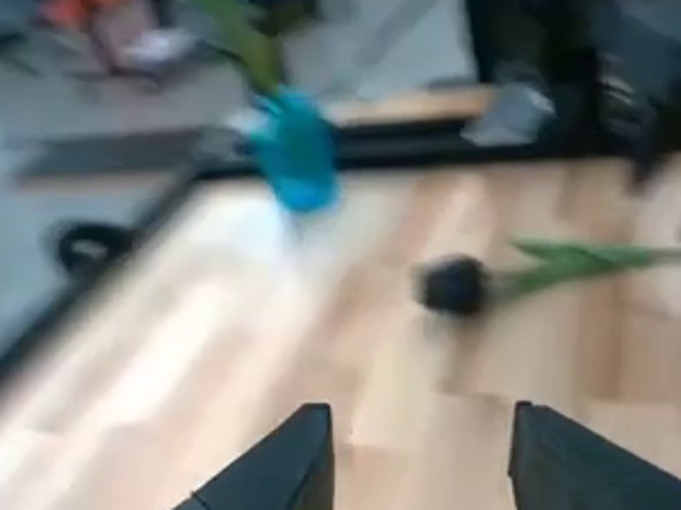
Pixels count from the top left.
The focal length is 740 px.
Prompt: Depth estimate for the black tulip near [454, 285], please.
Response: The black tulip near [454, 285] sits about 465 mm away.

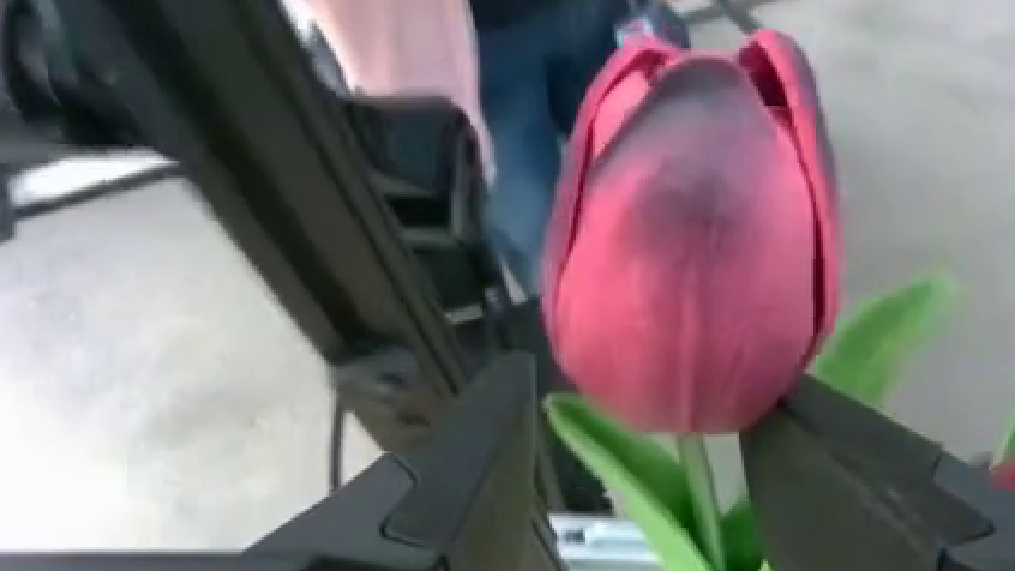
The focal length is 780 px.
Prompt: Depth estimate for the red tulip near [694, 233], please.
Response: The red tulip near [694, 233] sits about 82 mm away.

